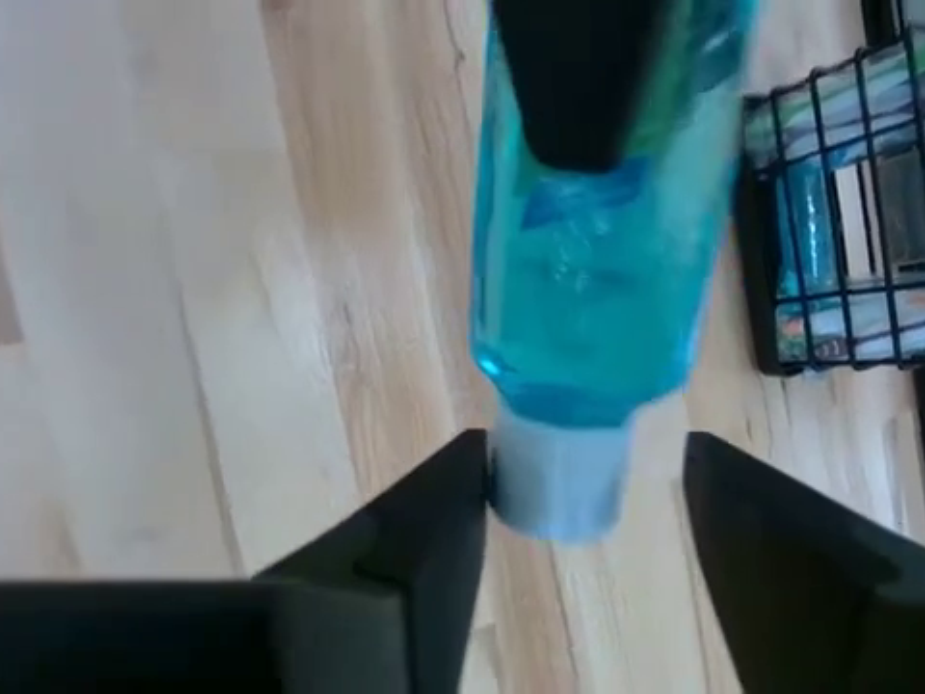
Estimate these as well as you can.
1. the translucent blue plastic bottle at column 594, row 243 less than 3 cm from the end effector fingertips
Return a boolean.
False
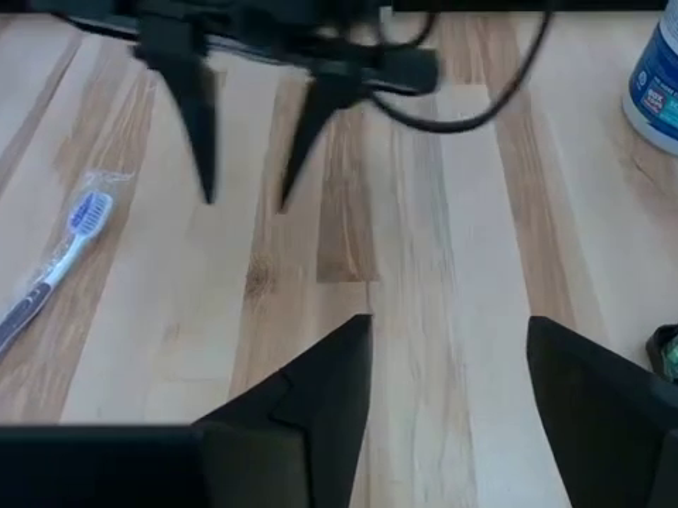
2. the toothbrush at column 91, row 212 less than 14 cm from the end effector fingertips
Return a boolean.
False
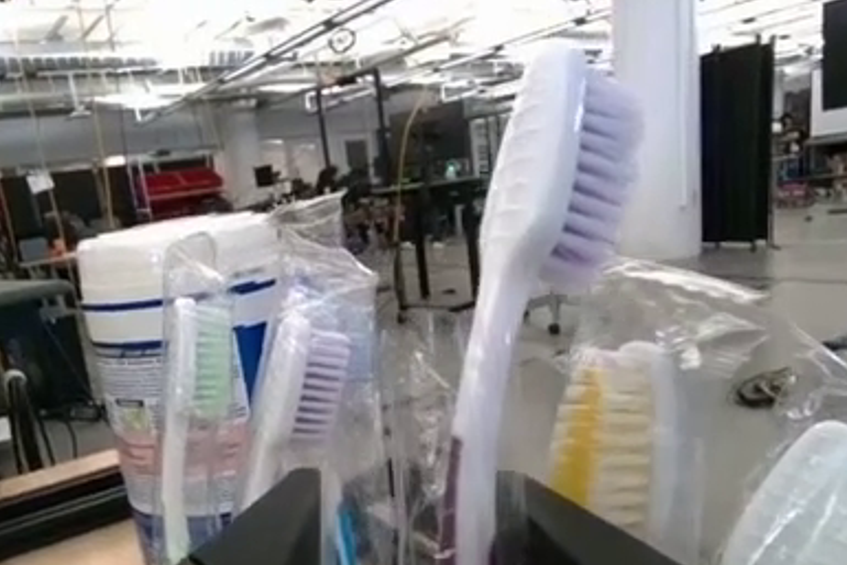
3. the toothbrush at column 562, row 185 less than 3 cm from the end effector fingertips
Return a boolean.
False
